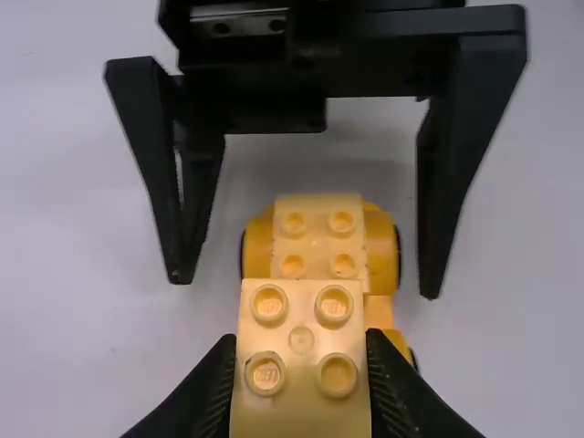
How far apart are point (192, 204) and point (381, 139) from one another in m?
0.108

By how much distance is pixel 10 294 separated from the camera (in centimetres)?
16.1

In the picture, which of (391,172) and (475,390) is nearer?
(475,390)

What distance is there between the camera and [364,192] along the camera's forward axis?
177 mm

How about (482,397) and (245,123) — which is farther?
(245,123)

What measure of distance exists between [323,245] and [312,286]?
1.03 inches

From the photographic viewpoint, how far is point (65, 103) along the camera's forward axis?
23.0cm

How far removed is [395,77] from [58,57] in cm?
25.8

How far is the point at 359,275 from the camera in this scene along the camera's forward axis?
0.360 ft

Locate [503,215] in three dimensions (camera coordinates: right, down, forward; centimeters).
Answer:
(9.5, -0.3, 16.5)

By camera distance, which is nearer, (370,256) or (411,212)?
(370,256)

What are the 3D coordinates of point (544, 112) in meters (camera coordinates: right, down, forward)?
(0.137, -0.061, 0.197)

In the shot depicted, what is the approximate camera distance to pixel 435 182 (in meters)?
0.111

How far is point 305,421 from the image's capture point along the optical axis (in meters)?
0.077

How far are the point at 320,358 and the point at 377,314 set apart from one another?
4.1 cm

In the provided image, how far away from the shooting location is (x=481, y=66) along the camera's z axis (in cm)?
9.7

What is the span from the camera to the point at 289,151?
19.4cm

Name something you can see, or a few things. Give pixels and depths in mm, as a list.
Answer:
- square four-studded yellow block (301, 370): 81 mm
